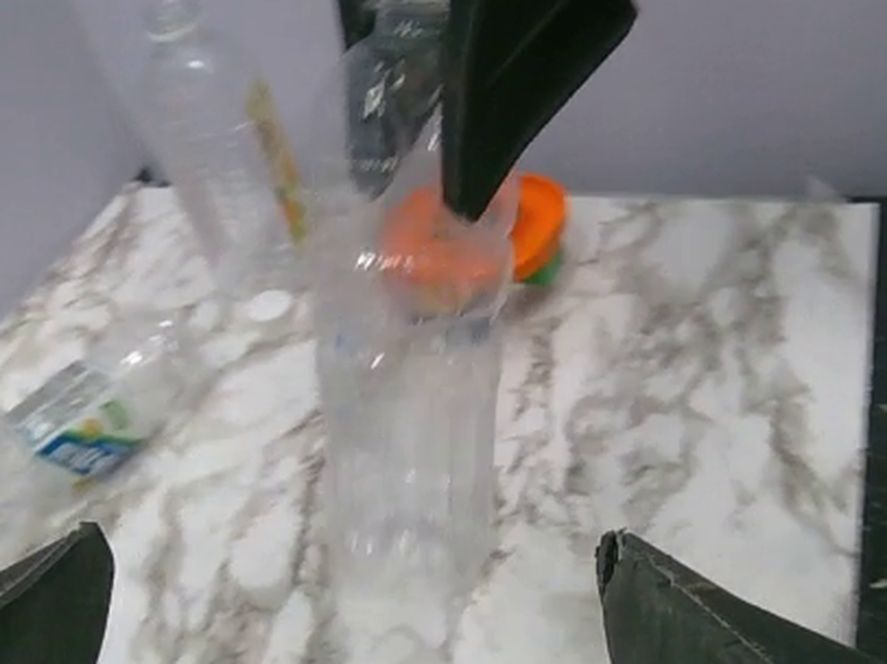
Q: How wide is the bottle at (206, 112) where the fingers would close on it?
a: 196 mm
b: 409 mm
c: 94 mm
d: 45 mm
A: c
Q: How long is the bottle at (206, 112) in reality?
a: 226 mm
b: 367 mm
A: a
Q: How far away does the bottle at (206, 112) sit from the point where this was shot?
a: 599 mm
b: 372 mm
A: a
